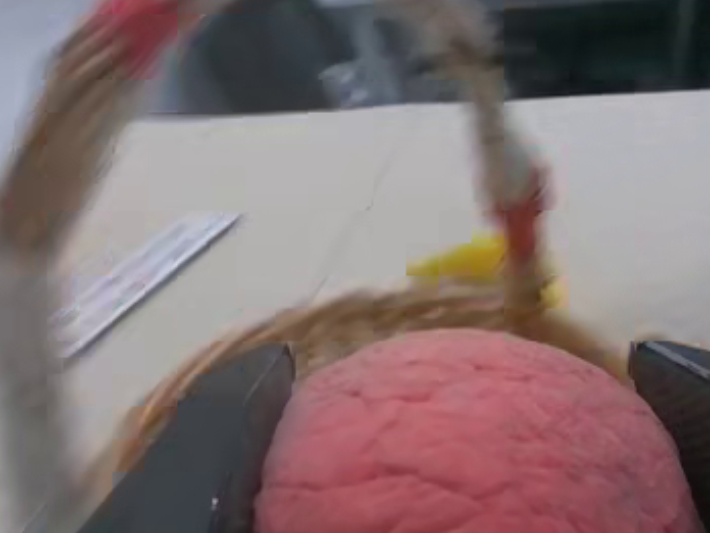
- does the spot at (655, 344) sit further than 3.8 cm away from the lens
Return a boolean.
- true
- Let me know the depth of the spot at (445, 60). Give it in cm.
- 21.8 cm
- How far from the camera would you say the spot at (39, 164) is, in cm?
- 14.2 cm
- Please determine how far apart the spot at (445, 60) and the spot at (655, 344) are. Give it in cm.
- 14.3 cm
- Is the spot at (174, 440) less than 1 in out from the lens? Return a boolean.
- false
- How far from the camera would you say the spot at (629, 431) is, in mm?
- 78 mm
